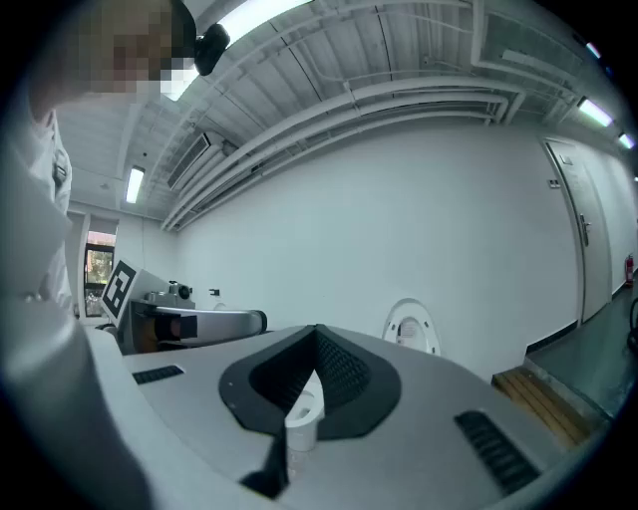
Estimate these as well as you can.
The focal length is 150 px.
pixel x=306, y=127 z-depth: 1.2 meters.
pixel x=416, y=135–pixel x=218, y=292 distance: 3.2 meters.
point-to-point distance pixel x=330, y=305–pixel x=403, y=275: 0.7 meters.
